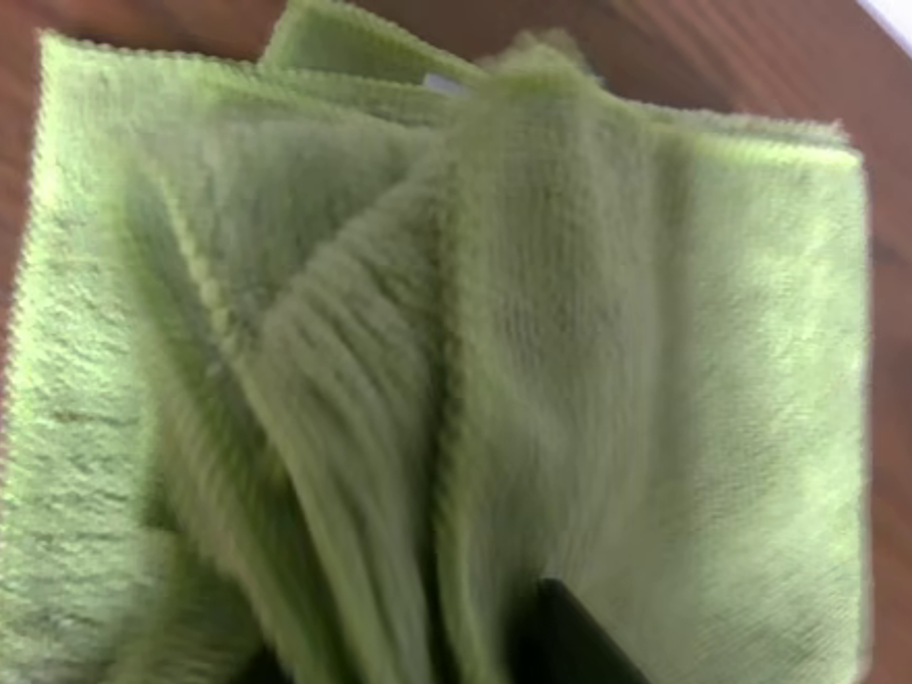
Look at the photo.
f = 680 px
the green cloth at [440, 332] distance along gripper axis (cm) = 5.3
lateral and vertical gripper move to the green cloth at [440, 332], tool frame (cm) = right by 0.2; up by 2.1
